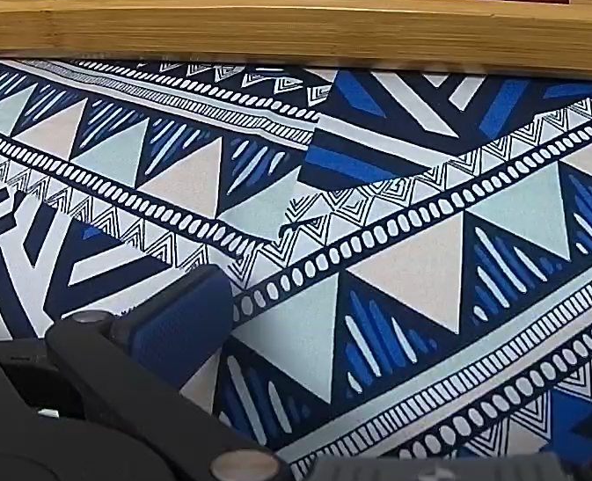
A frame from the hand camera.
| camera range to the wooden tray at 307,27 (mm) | 213 |
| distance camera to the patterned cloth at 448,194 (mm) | 178 |
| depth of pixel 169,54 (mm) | 241 |
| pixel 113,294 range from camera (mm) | 173 |
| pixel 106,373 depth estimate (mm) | 80 |
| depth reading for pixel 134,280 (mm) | 176 |
